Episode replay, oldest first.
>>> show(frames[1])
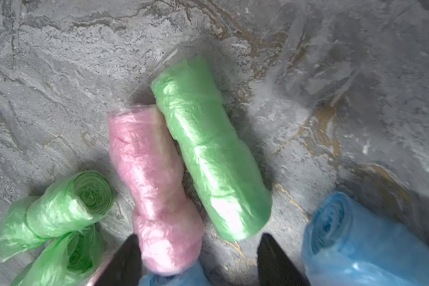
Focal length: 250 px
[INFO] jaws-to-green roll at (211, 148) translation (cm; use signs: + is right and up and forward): (0.5, 0.7, 5.2)
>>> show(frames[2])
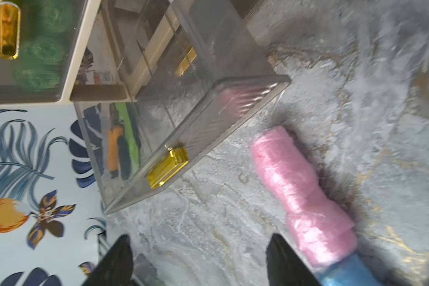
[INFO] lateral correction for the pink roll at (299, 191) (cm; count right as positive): 7.8
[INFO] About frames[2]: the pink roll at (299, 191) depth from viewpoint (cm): 19.9
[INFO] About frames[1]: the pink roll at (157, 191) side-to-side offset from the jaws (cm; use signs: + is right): -2.9
